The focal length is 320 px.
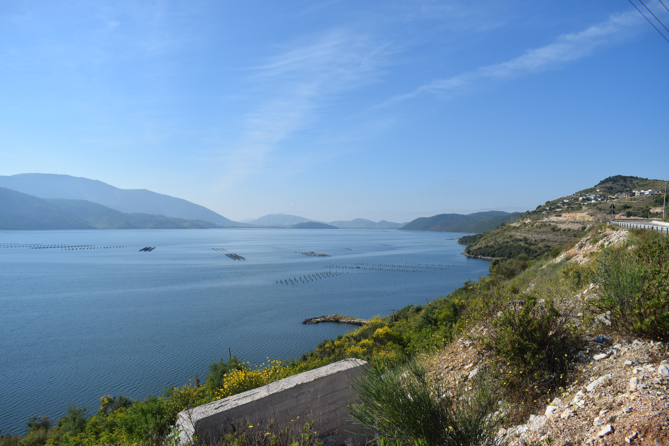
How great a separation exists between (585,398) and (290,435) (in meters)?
3.59

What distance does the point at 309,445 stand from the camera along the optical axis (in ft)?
12.9

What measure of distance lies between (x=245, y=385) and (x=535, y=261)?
35581 millimetres

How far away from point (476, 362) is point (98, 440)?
13.1 metres

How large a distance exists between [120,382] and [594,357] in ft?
88.1

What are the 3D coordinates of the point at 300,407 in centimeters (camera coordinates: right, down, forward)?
(-52, 288, 496)

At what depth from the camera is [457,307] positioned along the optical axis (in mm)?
21266

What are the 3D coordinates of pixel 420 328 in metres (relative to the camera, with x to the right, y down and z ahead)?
(5.72, 7.01, 21.00)

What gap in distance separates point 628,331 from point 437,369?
9.95 feet

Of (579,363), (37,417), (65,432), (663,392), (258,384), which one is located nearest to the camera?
(663,392)

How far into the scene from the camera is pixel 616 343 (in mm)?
4578

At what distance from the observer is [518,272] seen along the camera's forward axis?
1339 inches

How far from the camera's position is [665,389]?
126 inches

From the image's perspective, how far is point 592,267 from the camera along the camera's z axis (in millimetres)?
9008

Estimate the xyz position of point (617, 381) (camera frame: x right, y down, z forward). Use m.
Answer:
(3.30, 1.85, 3.70)

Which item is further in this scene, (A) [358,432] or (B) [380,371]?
(A) [358,432]

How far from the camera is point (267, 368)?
39.6 ft

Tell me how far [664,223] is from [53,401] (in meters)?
37.6

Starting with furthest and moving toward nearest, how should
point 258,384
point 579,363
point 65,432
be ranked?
point 65,432 → point 258,384 → point 579,363

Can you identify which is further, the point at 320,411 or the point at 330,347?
the point at 330,347

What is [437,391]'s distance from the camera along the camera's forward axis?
334cm

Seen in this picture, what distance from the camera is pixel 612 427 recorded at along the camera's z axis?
2975 mm

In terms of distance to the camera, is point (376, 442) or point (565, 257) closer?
point (376, 442)
